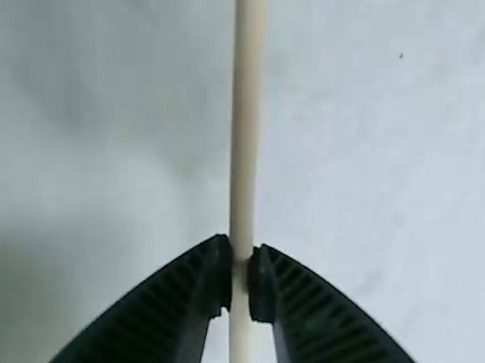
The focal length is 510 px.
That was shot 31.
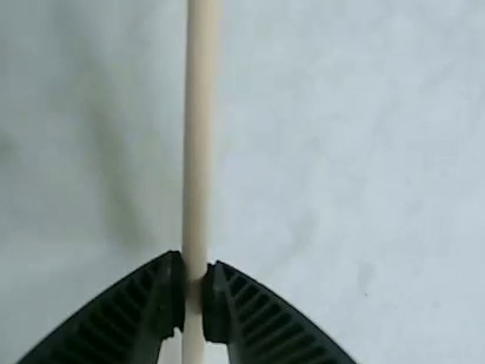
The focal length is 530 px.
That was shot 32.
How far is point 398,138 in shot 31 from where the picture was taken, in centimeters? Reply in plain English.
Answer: That's 16.7 cm.
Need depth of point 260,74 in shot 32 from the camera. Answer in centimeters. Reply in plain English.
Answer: It's roughly 15.3 cm from the lens.
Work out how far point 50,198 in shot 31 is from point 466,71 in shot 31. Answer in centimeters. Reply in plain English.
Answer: Close to 13.9 cm.
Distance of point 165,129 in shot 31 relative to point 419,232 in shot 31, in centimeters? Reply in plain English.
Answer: Just about 9.3 cm.
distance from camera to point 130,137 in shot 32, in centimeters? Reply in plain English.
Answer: Somewhere near 14.6 cm.
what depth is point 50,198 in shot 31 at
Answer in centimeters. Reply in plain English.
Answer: I'd say 15.6 cm.
